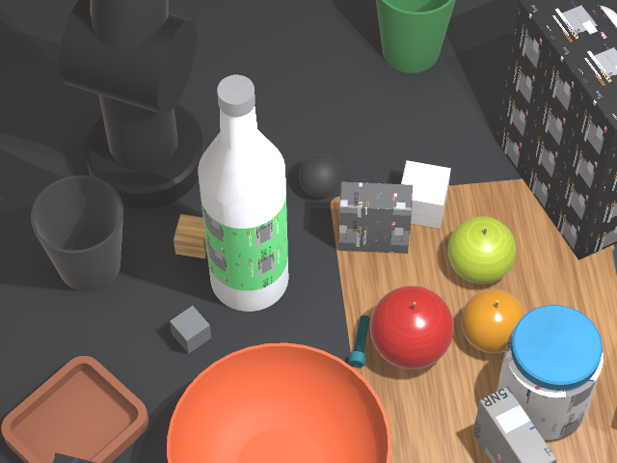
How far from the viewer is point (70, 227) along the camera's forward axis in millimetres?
1503

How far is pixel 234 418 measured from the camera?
1.415 metres

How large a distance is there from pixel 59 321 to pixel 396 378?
1.070ft

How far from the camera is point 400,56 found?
161.2cm

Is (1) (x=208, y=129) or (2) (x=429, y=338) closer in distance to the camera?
(2) (x=429, y=338)

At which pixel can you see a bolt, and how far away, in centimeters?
(360, 343), 145.3 centimeters

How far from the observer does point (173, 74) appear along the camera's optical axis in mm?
1412

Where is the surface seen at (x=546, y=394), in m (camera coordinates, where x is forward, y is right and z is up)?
(1.333, 0.204, -0.140)

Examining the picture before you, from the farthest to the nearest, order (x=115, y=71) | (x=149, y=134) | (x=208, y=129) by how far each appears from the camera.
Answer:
1. (x=208, y=129)
2. (x=149, y=134)
3. (x=115, y=71)

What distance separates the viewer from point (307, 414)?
1.421 meters

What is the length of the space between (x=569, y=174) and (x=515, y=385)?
222 millimetres

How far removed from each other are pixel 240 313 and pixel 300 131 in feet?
0.725

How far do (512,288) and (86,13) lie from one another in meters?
0.481

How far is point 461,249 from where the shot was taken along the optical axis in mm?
1463

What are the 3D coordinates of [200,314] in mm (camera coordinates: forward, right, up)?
(1454, -102, -78)

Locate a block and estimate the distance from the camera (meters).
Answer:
(190, 236), 1.496 meters

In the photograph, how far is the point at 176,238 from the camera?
1.496 meters

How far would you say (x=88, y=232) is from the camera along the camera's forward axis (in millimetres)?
1518
